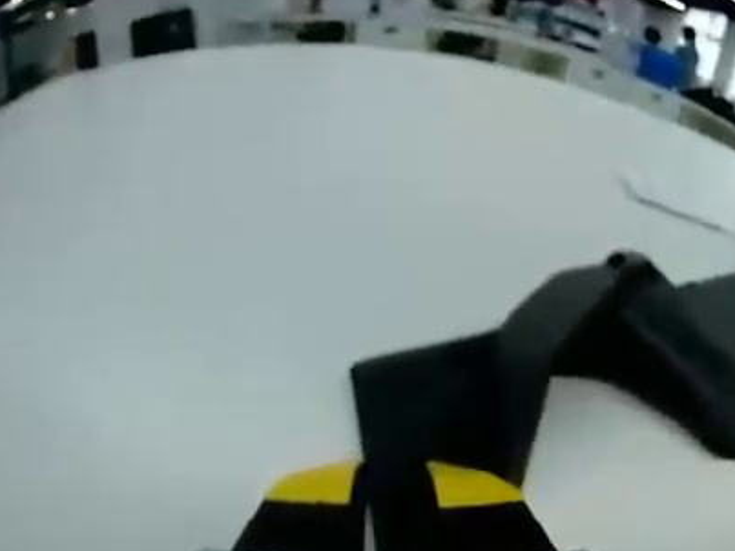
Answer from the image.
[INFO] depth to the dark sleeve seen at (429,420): 12 centimetres.
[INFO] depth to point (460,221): 24 centimetres.
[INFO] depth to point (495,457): 11 centimetres.
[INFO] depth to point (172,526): 10 centimetres.
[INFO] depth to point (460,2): 444 centimetres.
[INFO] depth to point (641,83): 160 centimetres.
